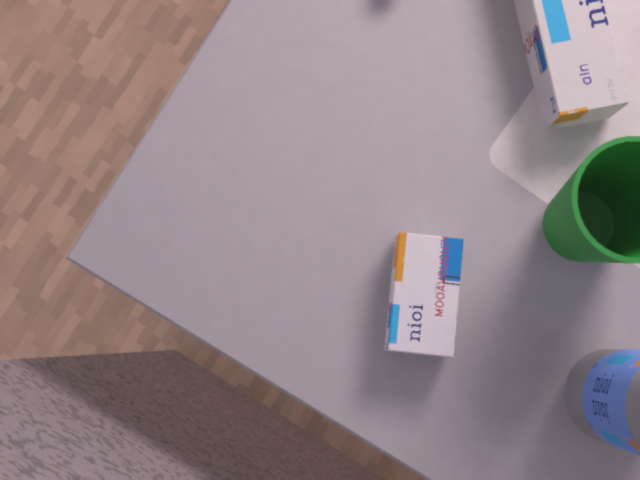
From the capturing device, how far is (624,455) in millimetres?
564

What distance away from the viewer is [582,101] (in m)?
0.550

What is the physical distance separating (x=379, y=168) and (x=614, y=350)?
188mm

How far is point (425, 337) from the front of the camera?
1.776 feet

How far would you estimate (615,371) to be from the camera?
48.7cm

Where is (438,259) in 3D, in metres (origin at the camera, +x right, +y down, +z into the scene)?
(0.074, 0.012, 0.547)

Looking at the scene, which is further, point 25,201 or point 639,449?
point 25,201

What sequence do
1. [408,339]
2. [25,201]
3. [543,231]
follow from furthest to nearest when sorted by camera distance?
[25,201], [543,231], [408,339]

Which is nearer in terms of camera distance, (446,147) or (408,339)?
(408,339)

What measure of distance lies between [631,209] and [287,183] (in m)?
0.220

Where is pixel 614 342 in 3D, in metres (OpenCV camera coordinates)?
(0.192, 0.067, 0.572)

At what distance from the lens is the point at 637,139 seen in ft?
1.574

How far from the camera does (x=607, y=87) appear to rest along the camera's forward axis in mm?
551

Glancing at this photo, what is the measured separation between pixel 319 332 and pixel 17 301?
0.896 m

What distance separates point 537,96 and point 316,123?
0.149 m

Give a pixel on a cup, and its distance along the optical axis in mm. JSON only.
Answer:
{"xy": [599, 207], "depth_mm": 578}

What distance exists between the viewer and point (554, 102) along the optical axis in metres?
0.554

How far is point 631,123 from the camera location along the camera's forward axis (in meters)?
0.589
